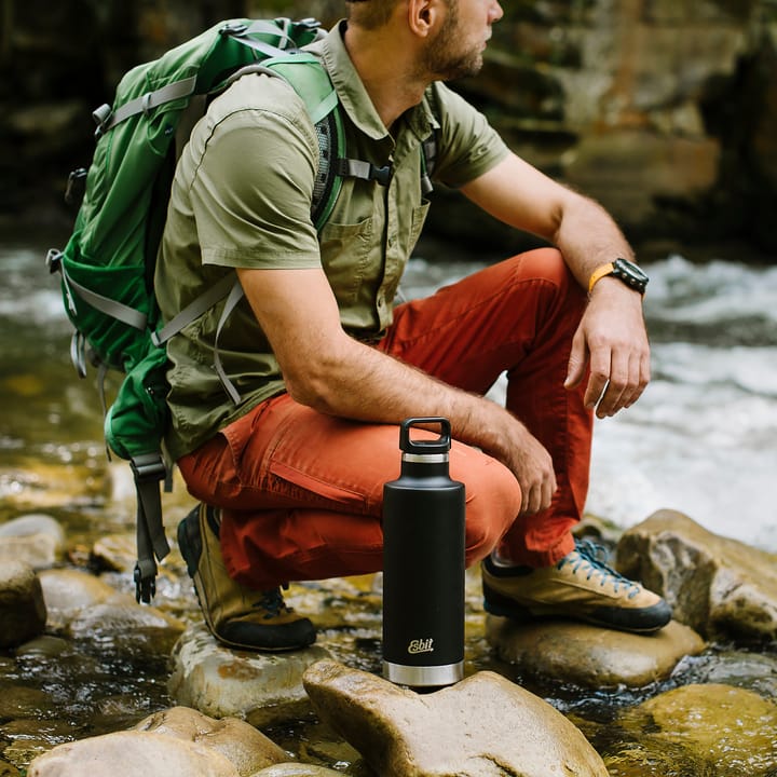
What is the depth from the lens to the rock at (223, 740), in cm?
248.4
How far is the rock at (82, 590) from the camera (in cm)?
358.4
